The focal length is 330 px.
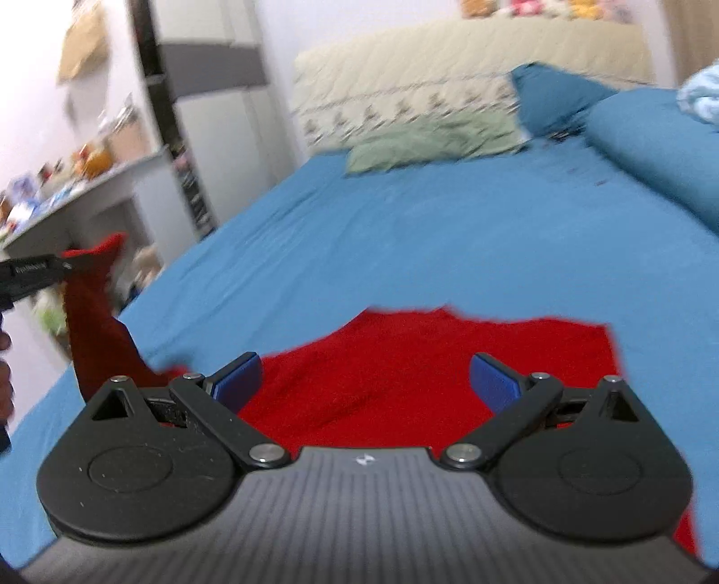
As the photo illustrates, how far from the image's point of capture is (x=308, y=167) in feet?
4.517

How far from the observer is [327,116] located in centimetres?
135.1

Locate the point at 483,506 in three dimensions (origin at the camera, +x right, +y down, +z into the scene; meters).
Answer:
(0.020, 0.036, 0.044)

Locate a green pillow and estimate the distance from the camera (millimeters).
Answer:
[432, 141], 1074 millimeters

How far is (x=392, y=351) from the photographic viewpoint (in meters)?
0.376

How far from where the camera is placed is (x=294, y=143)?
143.6 centimetres

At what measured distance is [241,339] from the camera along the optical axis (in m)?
0.462

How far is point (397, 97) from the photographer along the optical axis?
1.302 meters

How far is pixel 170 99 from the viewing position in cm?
102.2

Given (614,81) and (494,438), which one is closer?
(494,438)

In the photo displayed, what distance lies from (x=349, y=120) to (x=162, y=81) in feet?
2.757

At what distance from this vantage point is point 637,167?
58.1 centimetres

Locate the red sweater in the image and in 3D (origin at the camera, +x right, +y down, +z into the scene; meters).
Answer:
(427, 364), at (0.066, 0.082, 0.346)

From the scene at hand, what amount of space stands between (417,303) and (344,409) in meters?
0.200

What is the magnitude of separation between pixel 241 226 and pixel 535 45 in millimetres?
1557

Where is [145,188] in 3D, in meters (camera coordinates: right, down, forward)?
(-0.837, -0.379, 1.037)

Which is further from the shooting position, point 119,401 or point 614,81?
point 614,81

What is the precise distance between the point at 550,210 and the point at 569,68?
121.4cm

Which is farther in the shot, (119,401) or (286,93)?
(286,93)
